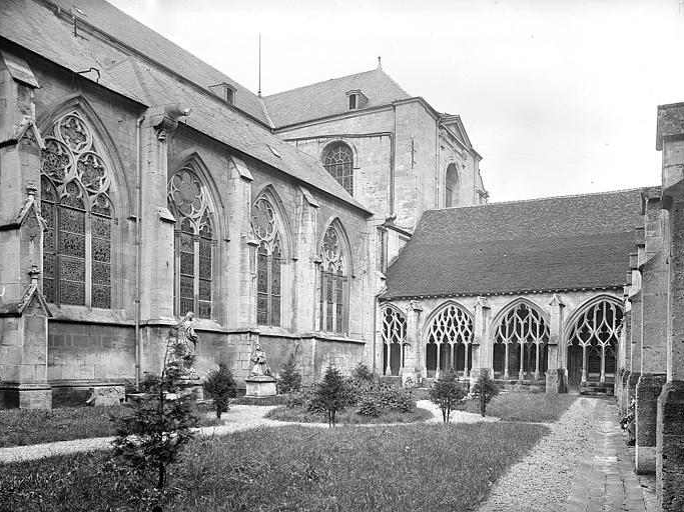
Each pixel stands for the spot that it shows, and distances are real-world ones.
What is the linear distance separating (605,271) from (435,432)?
16127 millimetres

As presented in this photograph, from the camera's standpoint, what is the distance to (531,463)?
30.4 feet

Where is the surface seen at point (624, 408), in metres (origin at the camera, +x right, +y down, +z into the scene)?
(6.24, 3.37, 13.73)

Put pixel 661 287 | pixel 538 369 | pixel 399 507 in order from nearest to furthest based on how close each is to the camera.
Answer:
pixel 399 507 → pixel 661 287 → pixel 538 369

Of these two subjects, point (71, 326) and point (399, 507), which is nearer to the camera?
point (399, 507)

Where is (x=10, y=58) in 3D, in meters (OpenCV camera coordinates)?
(-7.44, -4.44, 13.94)

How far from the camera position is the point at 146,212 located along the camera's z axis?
1723 centimetres

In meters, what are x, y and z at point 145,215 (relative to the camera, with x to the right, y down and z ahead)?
(-5.44, -1.12, 17.22)

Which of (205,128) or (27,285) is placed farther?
(205,128)

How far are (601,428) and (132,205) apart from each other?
516 inches

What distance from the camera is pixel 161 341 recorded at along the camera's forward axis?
16.8m

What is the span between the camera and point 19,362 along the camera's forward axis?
42.1 feet

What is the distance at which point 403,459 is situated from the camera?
8883mm

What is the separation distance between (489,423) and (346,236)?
53.7ft

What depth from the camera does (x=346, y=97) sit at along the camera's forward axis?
124 ft

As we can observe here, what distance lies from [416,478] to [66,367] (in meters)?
10.4

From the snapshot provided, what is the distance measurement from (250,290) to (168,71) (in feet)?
39.4

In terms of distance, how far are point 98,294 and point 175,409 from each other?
36.8ft

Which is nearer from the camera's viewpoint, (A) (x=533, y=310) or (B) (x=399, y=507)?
(B) (x=399, y=507)

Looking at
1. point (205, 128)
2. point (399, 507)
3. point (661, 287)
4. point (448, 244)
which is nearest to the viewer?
point (399, 507)

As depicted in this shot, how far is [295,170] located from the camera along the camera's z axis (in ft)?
86.0

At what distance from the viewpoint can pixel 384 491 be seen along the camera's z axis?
700 centimetres

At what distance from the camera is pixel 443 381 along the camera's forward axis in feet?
48.9
